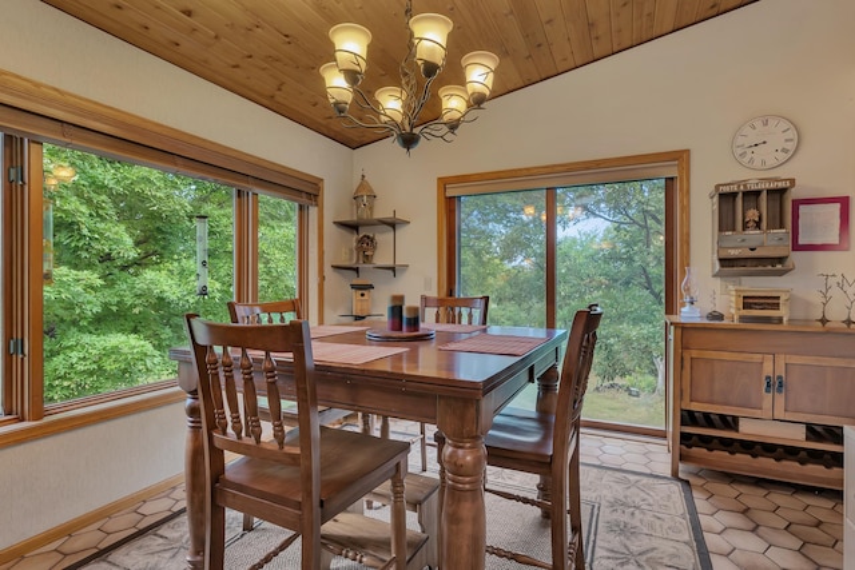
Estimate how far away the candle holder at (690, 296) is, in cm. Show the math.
Edge pixels: (689, 266), (689, 319)
Physical size ~ 32.2 cm
Size in the image = 319 - 266 = 53 px
Focal length ~ 430 px
Distance = focal length * physical size / size in the image = 430 * 32.2 / 53 = 261.2 cm
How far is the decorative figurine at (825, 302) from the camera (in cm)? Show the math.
Edge pixels: (827, 273), (823, 326)
Physical size ~ 30.5 cm
Size in the image = sqrt((827 - 823)**2 + (326 - 273)**2) = 53 px
Distance = focal length * physical size / size in the image = 430 * 30.5 / 53 = 247.5 cm
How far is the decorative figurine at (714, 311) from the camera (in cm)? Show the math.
Edge pixels: (715, 292), (708, 320)
Physical size ~ 16.8 cm
Size in the image = sqrt((715 - 708)**2 + (320 - 292)**2) = 29 px
Distance = focal length * physical size / size in the image = 430 * 16.8 / 29 = 249.1 cm
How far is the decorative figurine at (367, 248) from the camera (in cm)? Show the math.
Edge pixels: (365, 233), (365, 264)
Physical size ~ 26.3 cm
Size in the image = 264 - 233 = 31 px
Distance = focal length * physical size / size in the image = 430 * 26.3 / 31 = 364.8 cm
